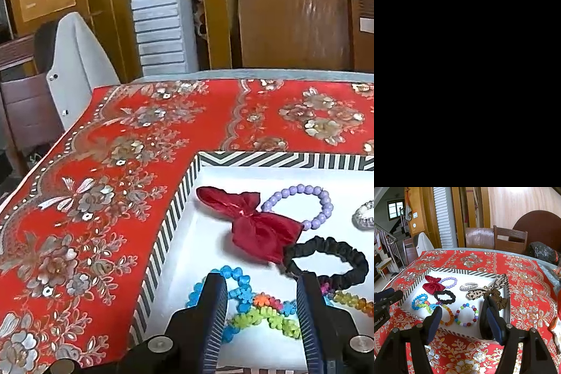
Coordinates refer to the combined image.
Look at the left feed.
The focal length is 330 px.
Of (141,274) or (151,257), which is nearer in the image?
(151,257)

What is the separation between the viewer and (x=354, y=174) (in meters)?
0.317

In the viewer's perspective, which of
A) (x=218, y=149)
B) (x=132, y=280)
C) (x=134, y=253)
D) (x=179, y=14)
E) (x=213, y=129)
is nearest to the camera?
(x=132, y=280)

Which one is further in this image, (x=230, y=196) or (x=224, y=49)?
(x=224, y=49)

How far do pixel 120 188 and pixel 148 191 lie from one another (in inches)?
1.63

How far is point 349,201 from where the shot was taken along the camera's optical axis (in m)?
0.305

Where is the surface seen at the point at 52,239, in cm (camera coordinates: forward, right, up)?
(35.2, -15.8, -5.7)

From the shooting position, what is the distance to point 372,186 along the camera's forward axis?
0.312 meters

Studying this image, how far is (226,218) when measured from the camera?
0.321m

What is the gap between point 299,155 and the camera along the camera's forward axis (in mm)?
325

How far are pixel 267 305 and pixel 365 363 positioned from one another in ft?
0.585

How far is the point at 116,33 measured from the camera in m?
1.125

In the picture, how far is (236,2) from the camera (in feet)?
3.329

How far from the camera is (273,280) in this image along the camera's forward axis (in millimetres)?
255

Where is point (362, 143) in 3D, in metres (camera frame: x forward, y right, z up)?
(0.386, 0.229, 0.061)

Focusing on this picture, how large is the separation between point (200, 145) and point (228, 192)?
115mm

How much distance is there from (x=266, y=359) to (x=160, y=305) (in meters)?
0.092
